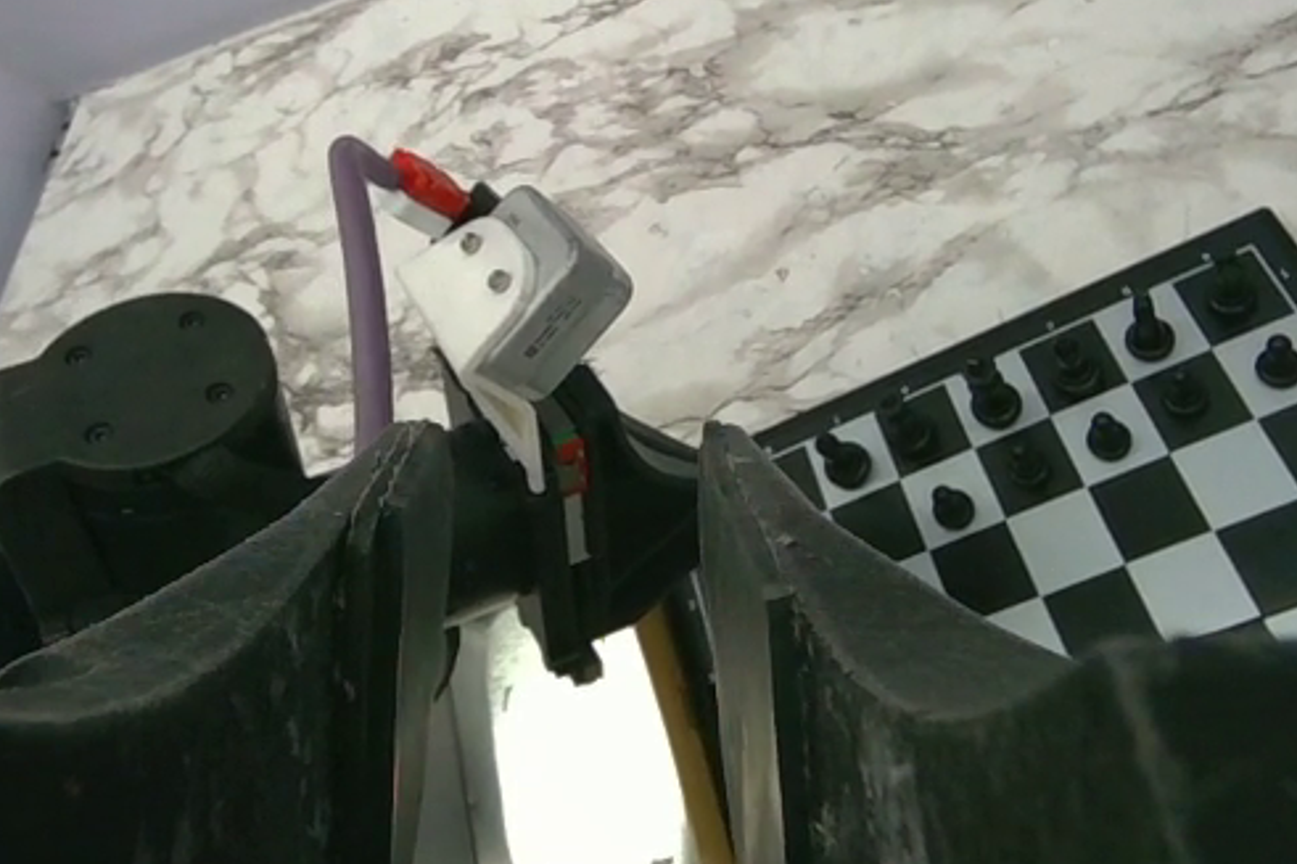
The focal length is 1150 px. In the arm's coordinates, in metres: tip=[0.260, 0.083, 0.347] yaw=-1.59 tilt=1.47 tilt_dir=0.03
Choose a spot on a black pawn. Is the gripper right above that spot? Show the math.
Black pawn: pixel (1277, 360)
Going straight down, the gripper lands at: (1043, 826)
Error right in the picture ≈ 0.115 m
Error up in the picture ≈ 0.139 m
Picture right, in the arm's axes = (cos(yaw), sin(yaw)) = (cos(-1.59), sin(-1.59)) = (-0.019, -1.000)
Picture up, in the arm's axes = (-sin(yaw), cos(yaw)) = (1.000, -0.019)
Move = error right × picture right + error up × picture up = 0.115 × (-0.019, -1.000) + 0.139 × (1.000, -0.019) = (0.137, -0.118) m
New position = tip + move = (0.260, 0.083) + (0.137, -0.118) = (0.397, -0.035) m
Length of the move = √(0.137² + (-0.118)²) = 0.181 m
Lined up (within 0.02 m)? 0.181 ≥ 0.02, so no
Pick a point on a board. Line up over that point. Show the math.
Board: pixel (1285, 519)
Going straight down, the gripper lands at: (1043, 826)
Error right in the picture ≈ 0.102 m
Error up in the picture ≈ 0.086 m
Picture right, in the arm's axes = (cos(yaw), sin(yaw)) = (cos(-1.59), sin(-1.59)) = (-0.019, -1.000)
Picture up, in the arm's axes = (-sin(yaw), cos(yaw)) = (1.000, -0.019)
Move = error right × picture right + error up × picture up = 0.102 × (-0.019, -1.000) + 0.086 × (1.000, -0.019) = (0.084, -0.104) m
New position = tip + move = (0.260, 0.083) + (0.084, -0.104) = (0.344, -0.021) m
Length of the move = √(0.084² + (-0.104)²) = 0.134 m
Lined up before moving (within 0.02 m)? 0.134 ≥ 0.02, so no
